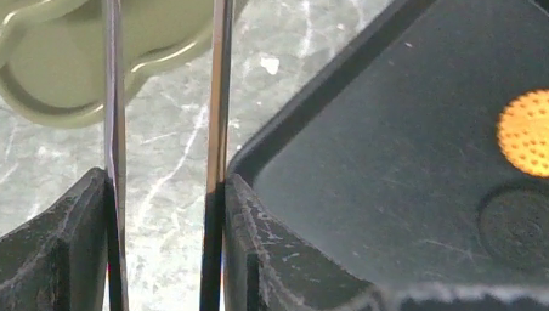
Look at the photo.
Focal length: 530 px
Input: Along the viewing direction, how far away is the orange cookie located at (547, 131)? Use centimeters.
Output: 31.7
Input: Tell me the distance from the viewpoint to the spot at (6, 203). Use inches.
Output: 16.8
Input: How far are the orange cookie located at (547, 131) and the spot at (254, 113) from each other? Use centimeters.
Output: 17.4
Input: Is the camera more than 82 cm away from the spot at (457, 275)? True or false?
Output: False
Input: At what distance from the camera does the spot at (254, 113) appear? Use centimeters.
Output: 37.1
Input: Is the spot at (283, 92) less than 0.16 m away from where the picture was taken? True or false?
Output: False
